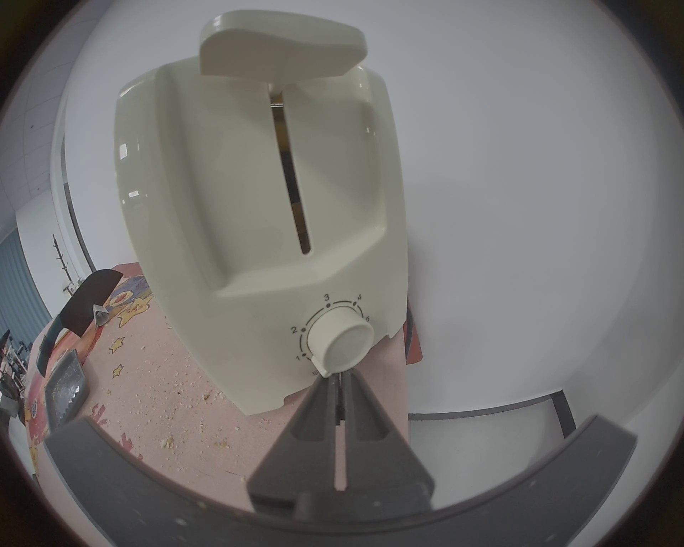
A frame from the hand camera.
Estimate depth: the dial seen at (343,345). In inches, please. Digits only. 2.9
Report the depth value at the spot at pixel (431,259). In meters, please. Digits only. 0.279
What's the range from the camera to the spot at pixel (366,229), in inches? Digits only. 3.4
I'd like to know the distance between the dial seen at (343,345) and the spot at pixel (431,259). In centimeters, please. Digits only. 25.5
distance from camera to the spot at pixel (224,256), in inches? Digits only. 2.1
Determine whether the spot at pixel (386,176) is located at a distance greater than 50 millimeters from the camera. yep
